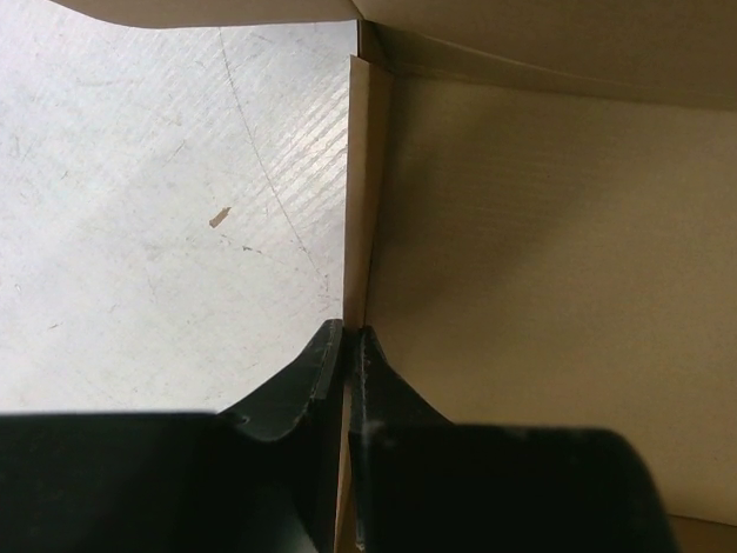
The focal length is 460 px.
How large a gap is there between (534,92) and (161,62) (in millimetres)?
140

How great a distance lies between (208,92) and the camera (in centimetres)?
17.8

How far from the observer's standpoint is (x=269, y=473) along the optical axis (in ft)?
0.152

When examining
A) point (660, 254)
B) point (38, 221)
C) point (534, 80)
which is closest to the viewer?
point (534, 80)

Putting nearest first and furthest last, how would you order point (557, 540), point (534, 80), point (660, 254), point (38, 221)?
1. point (557, 540)
2. point (534, 80)
3. point (660, 254)
4. point (38, 221)

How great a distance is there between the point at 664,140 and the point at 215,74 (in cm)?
16.8

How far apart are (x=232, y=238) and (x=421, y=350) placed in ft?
0.315

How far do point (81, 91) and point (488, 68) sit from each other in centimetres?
15.9

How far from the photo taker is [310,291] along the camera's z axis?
0.202 metres

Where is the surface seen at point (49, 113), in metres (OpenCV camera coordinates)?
(-0.132, -0.067, 0.189)

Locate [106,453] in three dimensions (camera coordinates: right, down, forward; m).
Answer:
(-0.018, 0.012, 0.031)

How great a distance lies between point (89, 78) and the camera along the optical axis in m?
0.181

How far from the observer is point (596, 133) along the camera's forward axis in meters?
0.169

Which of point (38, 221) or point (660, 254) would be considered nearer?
point (660, 254)

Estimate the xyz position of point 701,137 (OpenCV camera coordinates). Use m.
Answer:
(0.119, -0.050, 0.165)

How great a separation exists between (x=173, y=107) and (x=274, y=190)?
0.166 ft

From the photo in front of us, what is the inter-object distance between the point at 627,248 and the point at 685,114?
0.051 meters

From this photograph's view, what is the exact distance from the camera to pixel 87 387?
0.239 m

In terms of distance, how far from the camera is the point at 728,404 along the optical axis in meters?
0.199

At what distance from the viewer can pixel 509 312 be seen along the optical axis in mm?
197

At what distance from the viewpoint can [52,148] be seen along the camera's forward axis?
0.636 feet

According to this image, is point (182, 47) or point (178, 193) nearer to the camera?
point (182, 47)

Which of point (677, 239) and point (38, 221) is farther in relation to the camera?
point (38, 221)
